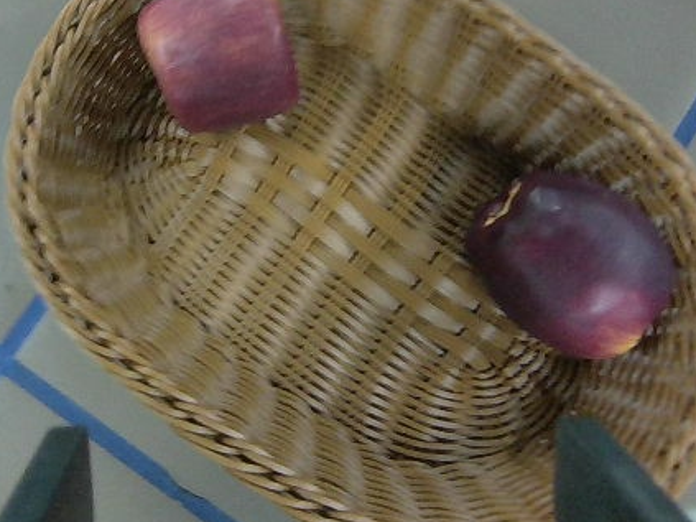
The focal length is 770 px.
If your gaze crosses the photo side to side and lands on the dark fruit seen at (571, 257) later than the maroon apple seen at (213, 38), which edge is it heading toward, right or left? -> Right.
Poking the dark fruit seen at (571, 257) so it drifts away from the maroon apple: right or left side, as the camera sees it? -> Left.
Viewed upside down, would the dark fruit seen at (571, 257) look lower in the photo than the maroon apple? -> No.
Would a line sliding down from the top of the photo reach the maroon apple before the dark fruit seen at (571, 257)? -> Yes.
